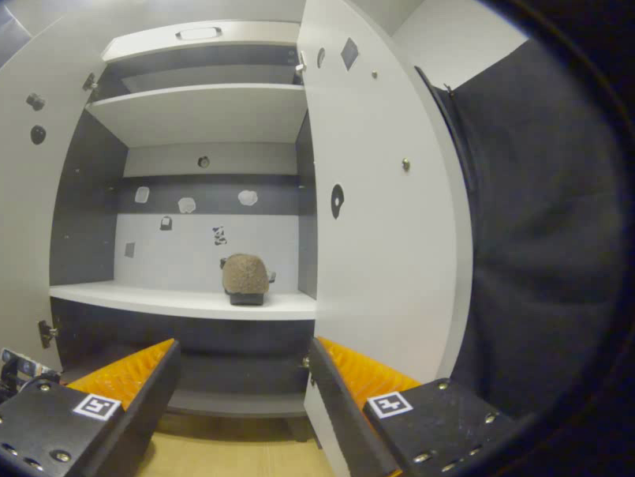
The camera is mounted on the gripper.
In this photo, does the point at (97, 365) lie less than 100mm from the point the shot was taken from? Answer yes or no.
No.
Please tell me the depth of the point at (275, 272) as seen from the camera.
Approximately 612mm.
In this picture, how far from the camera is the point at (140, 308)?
Approximately 289mm.
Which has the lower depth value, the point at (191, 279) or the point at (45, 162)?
The point at (45, 162).
